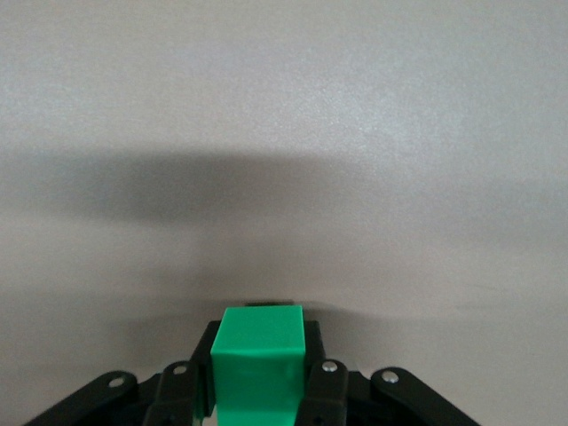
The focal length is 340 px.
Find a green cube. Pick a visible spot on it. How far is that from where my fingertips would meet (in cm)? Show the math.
Where the fingertips would meet: at (263, 339), depth ≈ 16.4 cm
Green cube: at (258, 356), depth ≈ 12.6 cm
Ahead = object depth − fingertip depth = 12.6 − 16.4 = -3.8 cm
Right of the fingertips ≈ 0.1 cm
Down from the fingertips ≈ -0.7 cm
Straight-line distance = √(ahead² + right² + down²) = √((-3.8)² + 0.1² + (-0.7)²) = 3.9 cm
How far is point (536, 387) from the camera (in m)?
0.17
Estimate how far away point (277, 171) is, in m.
0.15
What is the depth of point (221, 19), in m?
0.14
